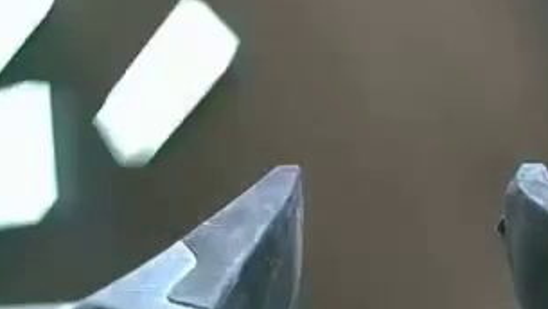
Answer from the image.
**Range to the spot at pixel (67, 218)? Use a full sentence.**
The spot at pixel (67, 218) appears at a camera distance of 12.3 in.

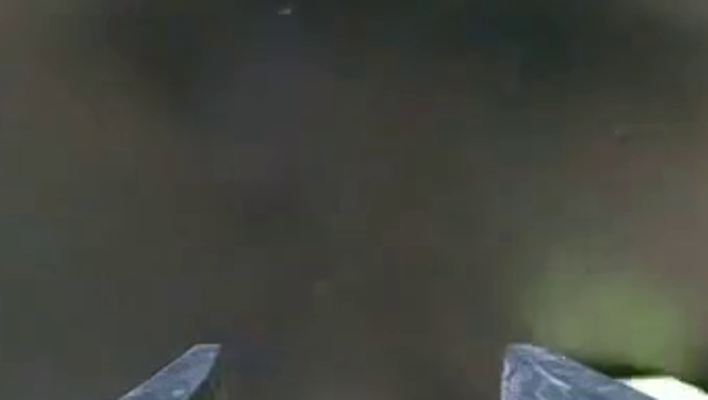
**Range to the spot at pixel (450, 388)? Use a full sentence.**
The spot at pixel (450, 388) appears at a camera distance of 6.0 in.

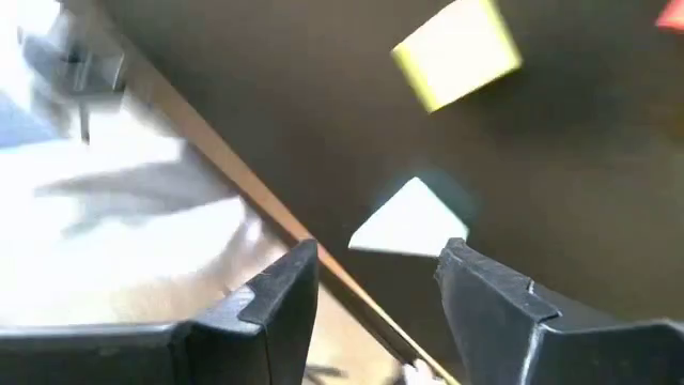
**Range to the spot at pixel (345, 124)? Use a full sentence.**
The spot at pixel (345, 124) appears at a camera distance of 7.9 in.

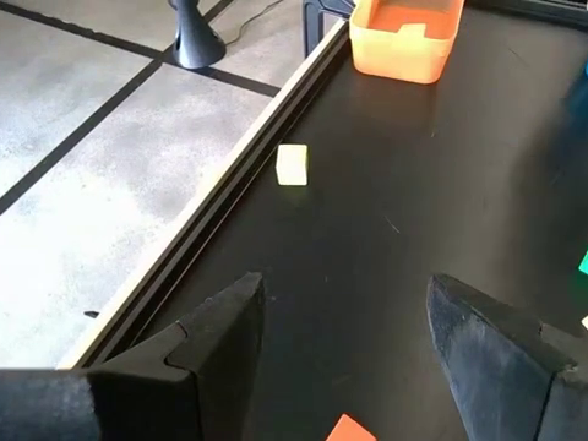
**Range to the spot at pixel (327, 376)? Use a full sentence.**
The spot at pixel (327, 376) appears at a camera distance of 12.4 in.

